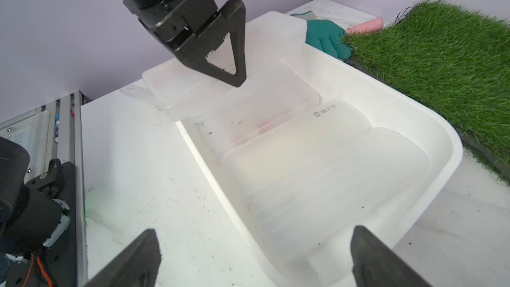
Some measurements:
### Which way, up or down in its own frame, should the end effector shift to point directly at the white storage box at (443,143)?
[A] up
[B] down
[B]

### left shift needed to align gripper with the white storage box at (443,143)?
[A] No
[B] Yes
[A]

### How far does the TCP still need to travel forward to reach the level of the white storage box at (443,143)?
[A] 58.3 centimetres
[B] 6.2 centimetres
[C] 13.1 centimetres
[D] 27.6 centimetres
[C]

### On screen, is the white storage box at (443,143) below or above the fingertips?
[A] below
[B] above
[B]

